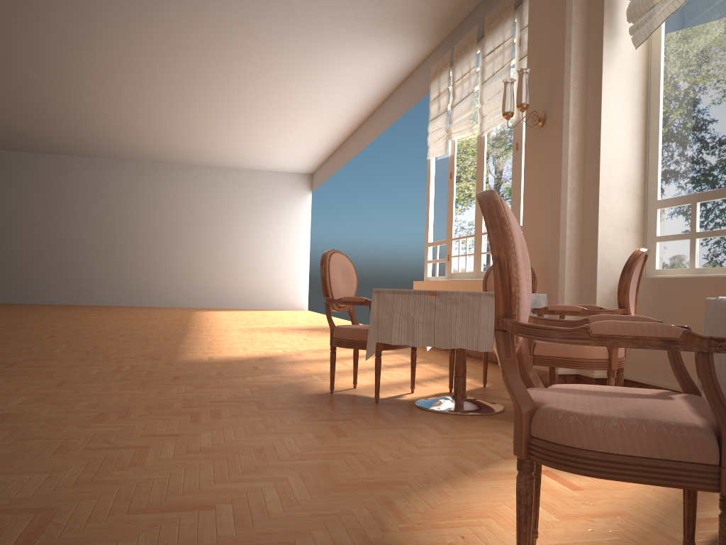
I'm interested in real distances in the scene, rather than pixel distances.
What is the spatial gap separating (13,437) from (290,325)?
27.4ft

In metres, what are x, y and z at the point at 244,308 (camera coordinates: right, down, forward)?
(-3.39, 0.80, 17.95)

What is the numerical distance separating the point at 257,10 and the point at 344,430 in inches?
245

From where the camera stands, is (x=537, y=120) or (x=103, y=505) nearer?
(x=103, y=505)

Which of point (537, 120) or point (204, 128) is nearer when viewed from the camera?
point (537, 120)

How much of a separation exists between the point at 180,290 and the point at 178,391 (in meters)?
14.2

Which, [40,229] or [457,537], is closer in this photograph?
[457,537]

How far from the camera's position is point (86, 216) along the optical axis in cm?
1694

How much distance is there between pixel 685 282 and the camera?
3645mm

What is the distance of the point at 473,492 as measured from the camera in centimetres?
212

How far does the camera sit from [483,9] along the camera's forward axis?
7113 millimetres

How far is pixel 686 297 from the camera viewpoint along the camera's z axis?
364 cm

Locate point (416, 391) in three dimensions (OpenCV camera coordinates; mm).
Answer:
(358, 744, 4209)

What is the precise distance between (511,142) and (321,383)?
3.22m

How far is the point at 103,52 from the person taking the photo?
9.16m

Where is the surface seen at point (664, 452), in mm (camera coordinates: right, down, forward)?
(583, 333, 1215)

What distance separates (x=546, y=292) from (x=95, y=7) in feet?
21.5

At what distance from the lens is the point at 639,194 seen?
423 cm

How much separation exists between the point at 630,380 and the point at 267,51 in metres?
6.94

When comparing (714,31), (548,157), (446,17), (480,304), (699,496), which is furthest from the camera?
(446,17)

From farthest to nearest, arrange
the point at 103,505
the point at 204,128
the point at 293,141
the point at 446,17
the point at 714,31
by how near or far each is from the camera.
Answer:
the point at 293,141 > the point at 204,128 > the point at 446,17 > the point at 714,31 > the point at 103,505

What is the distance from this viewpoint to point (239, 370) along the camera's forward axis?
494cm

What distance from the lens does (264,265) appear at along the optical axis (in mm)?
18103
